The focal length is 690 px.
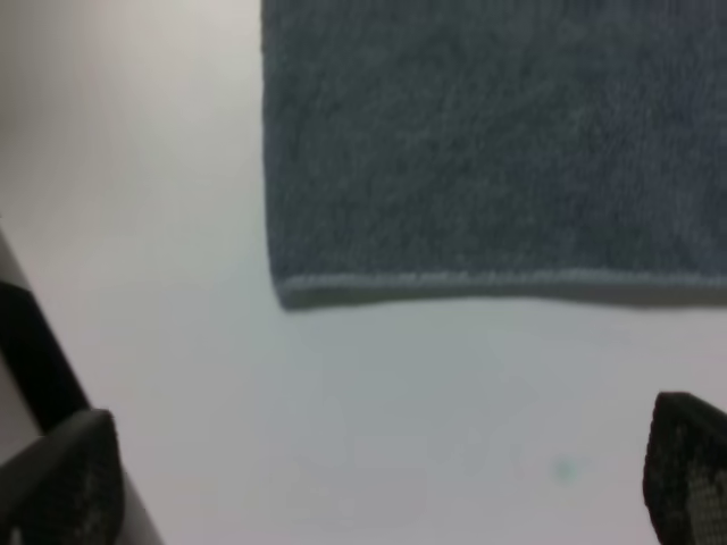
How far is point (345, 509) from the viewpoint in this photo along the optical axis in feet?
0.924

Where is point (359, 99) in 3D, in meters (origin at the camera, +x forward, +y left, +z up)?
(0.288, 0.003, 0.073)

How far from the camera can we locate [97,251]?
28.6cm

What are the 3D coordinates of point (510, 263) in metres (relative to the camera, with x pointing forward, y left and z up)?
(0.284, -0.059, 0.004)

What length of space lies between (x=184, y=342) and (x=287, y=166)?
84 mm

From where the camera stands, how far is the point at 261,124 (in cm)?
29.0

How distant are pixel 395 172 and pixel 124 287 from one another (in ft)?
0.398

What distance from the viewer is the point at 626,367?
0.930 ft

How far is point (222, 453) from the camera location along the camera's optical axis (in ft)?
0.927

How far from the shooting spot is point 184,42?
0.291 metres

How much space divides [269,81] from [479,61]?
0.088 metres

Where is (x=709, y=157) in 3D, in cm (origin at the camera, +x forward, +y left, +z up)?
(28.8, -14.2, 4.8)

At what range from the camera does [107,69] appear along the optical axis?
0.290 metres

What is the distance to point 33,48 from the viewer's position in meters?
0.289

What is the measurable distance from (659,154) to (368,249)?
0.126 meters

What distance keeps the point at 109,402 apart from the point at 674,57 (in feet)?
0.895

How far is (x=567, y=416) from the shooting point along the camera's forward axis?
28.4 centimetres

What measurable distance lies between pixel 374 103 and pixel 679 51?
0.129m
